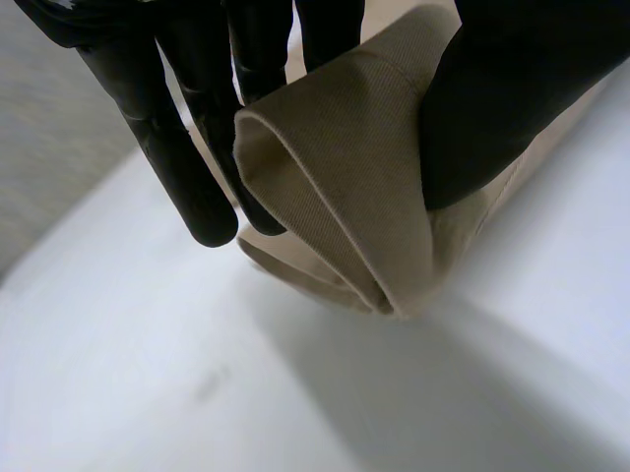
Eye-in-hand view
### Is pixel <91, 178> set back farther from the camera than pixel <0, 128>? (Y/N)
Y.

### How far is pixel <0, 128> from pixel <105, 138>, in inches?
5.5

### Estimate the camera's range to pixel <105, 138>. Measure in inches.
25.9

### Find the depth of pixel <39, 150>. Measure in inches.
23.8

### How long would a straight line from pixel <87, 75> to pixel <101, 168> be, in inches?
6.1

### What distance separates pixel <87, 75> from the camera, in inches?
23.7

